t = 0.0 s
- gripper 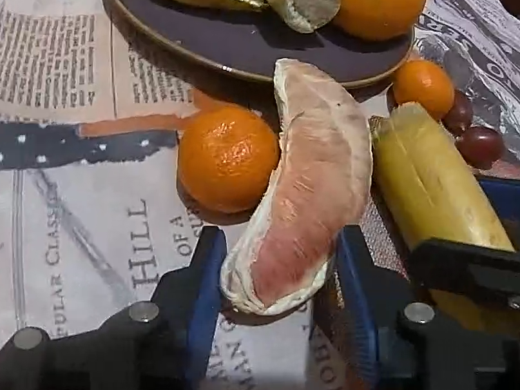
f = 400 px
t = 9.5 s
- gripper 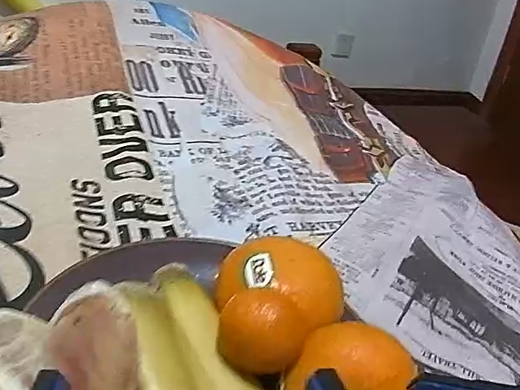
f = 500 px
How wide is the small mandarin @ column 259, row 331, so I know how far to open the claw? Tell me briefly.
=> Around 37mm, I'd say.
